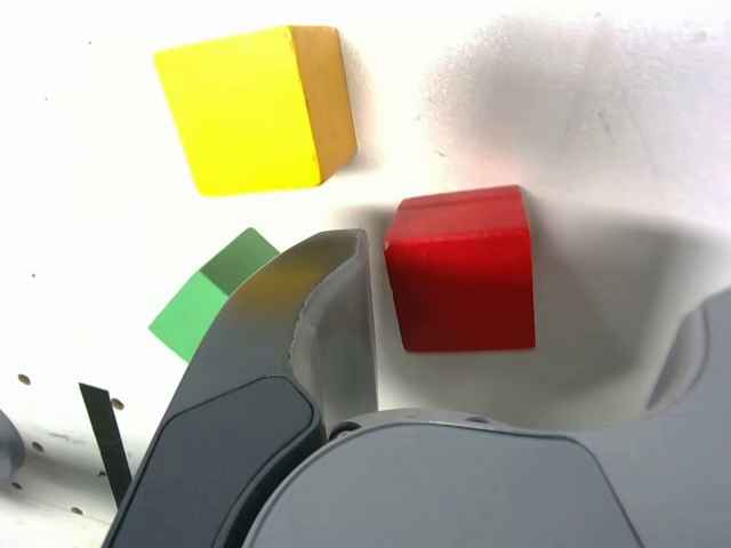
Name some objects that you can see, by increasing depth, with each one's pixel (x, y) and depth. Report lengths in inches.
- yellow cube: [268, 110]; 4.6 in
- red cube: [459, 264]; 4.9 in
- green cube: [183, 322]; 6.3 in
- black strip: [97, 401]; 10.4 in

